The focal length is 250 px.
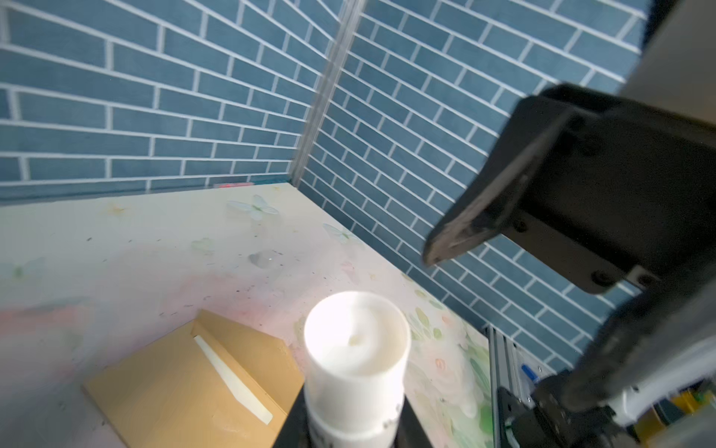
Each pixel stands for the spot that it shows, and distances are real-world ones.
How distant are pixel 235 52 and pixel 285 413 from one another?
577 millimetres

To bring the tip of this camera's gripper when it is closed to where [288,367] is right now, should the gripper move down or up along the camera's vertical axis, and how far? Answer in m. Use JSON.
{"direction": "down", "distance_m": 0.085}

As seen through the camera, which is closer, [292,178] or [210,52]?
[210,52]

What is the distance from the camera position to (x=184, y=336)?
0.307 m

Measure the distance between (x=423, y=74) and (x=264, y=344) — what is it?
0.653 metres

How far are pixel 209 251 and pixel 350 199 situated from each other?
45.9 centimetres

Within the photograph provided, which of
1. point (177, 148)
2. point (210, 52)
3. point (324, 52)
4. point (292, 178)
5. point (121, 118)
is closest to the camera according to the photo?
point (121, 118)

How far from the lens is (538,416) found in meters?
0.384

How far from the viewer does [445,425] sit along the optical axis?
382 millimetres

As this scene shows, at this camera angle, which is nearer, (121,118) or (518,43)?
(121,118)

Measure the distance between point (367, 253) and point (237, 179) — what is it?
396 millimetres

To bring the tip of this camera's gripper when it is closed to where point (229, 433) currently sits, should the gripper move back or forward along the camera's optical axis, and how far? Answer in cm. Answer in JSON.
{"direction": "forward", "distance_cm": 16.2}

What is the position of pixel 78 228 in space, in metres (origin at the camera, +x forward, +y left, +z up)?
(0.350, 0.378, 0.024)

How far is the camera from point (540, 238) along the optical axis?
13.2 centimetres

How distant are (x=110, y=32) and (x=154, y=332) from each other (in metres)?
0.377

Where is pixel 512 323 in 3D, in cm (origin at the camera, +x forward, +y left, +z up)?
(66.4, -43.5, -19.4)

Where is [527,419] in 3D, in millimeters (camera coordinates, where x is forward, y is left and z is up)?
(394, -284, -255)

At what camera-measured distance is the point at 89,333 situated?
266mm

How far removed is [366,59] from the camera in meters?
0.663

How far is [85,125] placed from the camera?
37.2 centimetres

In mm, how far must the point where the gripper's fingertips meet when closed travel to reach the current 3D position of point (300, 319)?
330

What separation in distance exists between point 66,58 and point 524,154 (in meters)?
0.519

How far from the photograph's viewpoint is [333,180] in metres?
0.800

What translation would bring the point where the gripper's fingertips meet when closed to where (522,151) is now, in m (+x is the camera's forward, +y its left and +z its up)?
(0.005, -0.070, 0.085)

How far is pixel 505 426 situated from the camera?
420 millimetres

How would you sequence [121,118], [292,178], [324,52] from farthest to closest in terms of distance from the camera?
[292,178] > [324,52] > [121,118]

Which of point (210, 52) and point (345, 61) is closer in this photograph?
point (210, 52)
